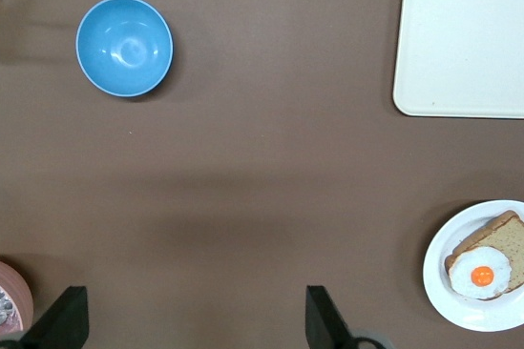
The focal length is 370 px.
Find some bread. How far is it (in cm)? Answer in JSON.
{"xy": [501, 235], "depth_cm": 55.9}
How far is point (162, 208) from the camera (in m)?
0.599
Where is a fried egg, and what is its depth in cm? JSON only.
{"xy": [480, 273], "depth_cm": 57.3}
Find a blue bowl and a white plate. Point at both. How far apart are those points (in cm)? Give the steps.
Blue bowl: pixel (124, 37), depth ≈ 54.3 cm
White plate: pixel (501, 314), depth ≈ 58.8 cm
Gap across the image ≈ 73.1 cm
Depth gap = 58.8 - 54.3 = 4.5 cm
Total distance = √(gap across the image² + depth gap²) = √(73.1² + 4.5²) = 73.2 cm
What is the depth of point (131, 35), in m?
0.543
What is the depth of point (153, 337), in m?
0.637
